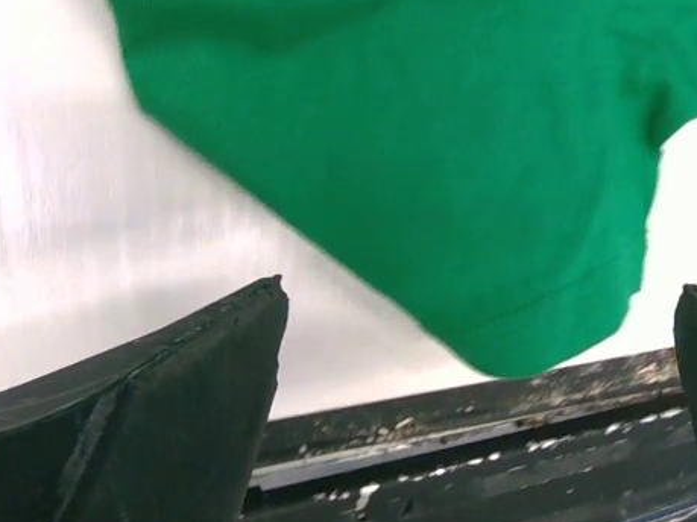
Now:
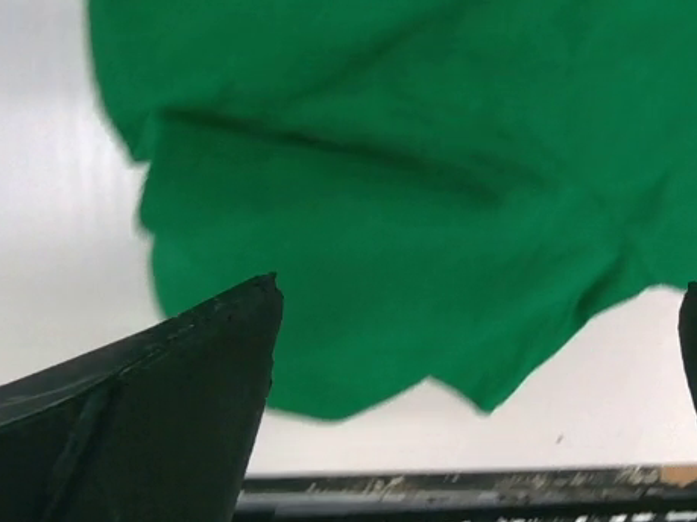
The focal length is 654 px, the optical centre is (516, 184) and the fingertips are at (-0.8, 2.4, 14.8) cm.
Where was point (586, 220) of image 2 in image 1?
[629, 34]
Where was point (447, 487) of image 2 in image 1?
[460, 423]
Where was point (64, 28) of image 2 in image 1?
out of view
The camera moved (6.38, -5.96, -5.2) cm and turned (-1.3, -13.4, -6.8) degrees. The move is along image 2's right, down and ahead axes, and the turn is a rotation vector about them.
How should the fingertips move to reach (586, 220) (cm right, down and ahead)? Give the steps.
In image 1: (629, 34)
Lens distortion: small
With the camera's turn undone = (629, 34) rotated by (1.3, 13.4, 6.8) degrees = (817, 31)
Parallax in x = 817 − 586 = 231 px
Pixels from centre = 817 − 516 = 301 px
Depth = (focal length × move right − pixels from centre × move ahead) / parallax = (654 × 6.38 − 301 × (-5.2)) / 231 = (4172.52 − (-1565.2)) / 231 = 5737.72 / 231 = 24.8 cm
Right of the camera = (x − centre x) × depth / focal length = (586 − 516) × 24.8 / 654 = 2.7 cm
Down from the camera = (y − centre y) × depth / focal length = (220 − 184) × 24.8 / 654 = 1.4 cm
From the fingertips = (right, down, depth) − fingertips = (2.7, 1.4, 24.8) − (-0.8, 2.4, 14.8) = (3.5, -1.0, 10.0) cm
Between the fingers? no
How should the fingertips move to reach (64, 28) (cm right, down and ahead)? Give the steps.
In image 1: out of view, so can't triangulate
Estimated depth ≈ 18.3 cm
Right of the camera ≈ -12.8 cm
Down from the camera ≈ -4.5 cm
From the fingertips = (right, down, depth) − fingertips = (-12.8, -4.5, 18.3) − (-0.8, 2.4, 14.8) = (-12.0, -6.9, 3.5) cm
Between the fingers? no
